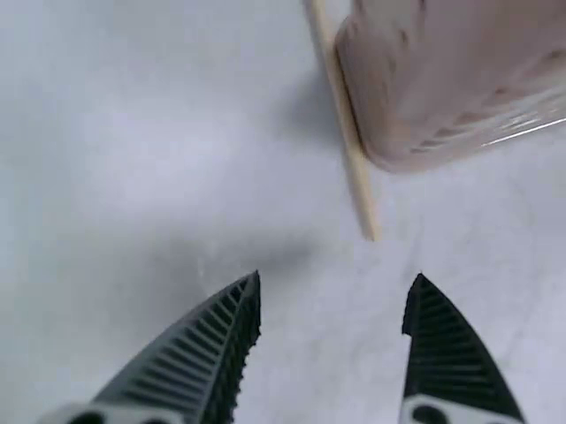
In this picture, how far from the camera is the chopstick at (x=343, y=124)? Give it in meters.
0.158 m
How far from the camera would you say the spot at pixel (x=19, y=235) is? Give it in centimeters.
16.8 cm
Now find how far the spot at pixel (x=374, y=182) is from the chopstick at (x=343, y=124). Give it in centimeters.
2.6 cm
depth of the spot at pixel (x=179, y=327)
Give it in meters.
0.101 m
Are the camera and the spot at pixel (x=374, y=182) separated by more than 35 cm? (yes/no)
No
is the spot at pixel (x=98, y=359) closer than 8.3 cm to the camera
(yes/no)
No
